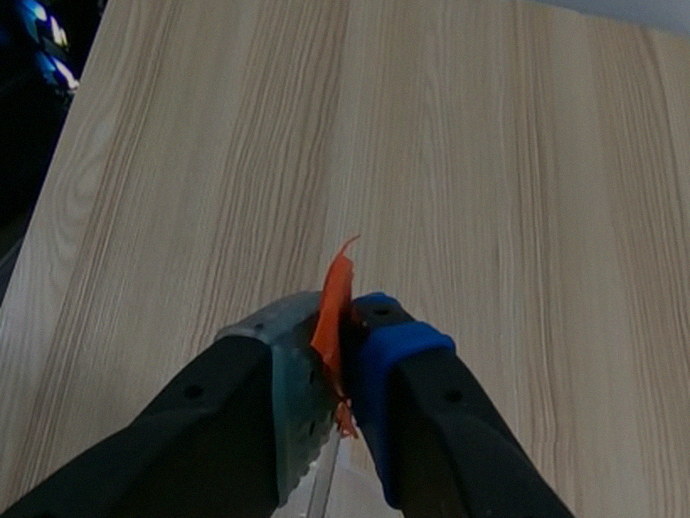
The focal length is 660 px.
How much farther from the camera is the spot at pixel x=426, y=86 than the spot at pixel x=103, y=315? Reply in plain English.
14.8 centimetres more distance.
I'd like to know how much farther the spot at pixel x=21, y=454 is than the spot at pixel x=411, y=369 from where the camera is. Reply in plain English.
By about 31.0 centimetres.
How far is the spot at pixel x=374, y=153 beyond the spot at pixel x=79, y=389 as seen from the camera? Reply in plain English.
The spot at pixel x=374, y=153 is 12.8 centimetres farther back.
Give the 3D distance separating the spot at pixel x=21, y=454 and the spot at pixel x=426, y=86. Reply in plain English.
About 43.5 centimetres apart.
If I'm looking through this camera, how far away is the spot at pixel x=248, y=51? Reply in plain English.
59.8 centimetres, roughly.
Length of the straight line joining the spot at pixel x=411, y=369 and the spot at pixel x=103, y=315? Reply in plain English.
Straight line: 40.1 centimetres.
